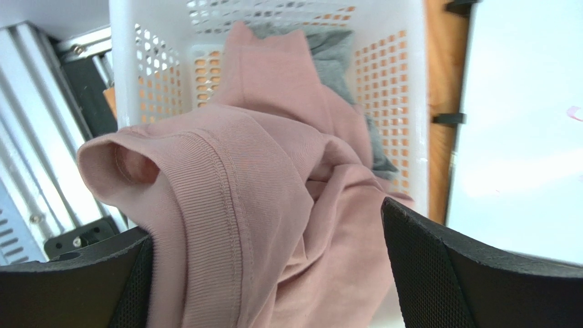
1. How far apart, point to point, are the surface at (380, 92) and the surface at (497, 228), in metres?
0.232 metres.
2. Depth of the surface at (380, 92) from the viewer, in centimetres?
31.0 centimetres.
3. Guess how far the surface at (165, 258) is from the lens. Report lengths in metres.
0.094 metres.
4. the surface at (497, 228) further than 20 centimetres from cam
Yes.
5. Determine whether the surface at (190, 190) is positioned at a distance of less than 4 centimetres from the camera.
No.
